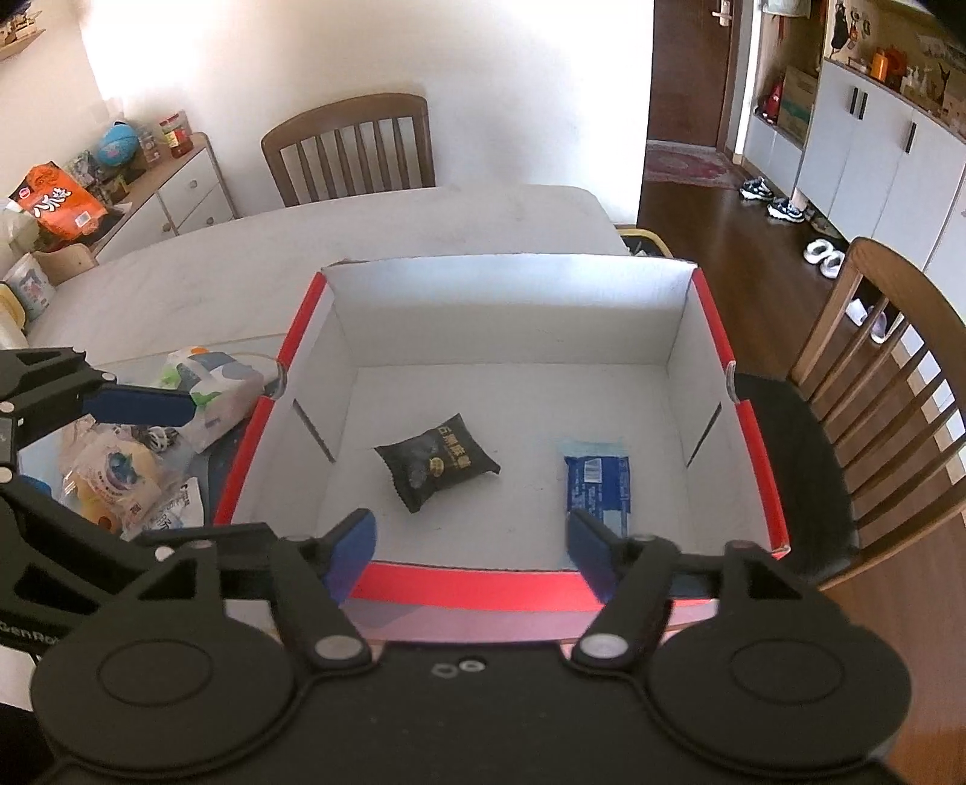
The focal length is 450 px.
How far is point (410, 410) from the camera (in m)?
0.356
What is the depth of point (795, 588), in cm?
6.5
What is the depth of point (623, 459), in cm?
30.0
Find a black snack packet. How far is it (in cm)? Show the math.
Pixel: (444, 456)
Opposite edges: (393, 480), (475, 442)
Span in the image = sqrt((475 - 393)^2 + (480 - 442)^2) = 90 px
True span: about 6.2 cm
Distance from the camera = focal length * true span / span in the image = 450 * 6.2 / 90 = 31.0 cm
